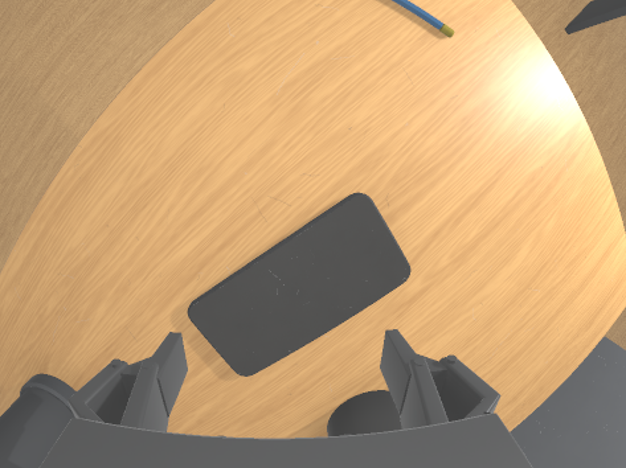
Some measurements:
camera depth of the phone at 302,287 - 22.7 centimetres
the spot at 217,274 z distance from camera - 22.7 centimetres
the spot at 523,36 camera depth - 21.3 centimetres
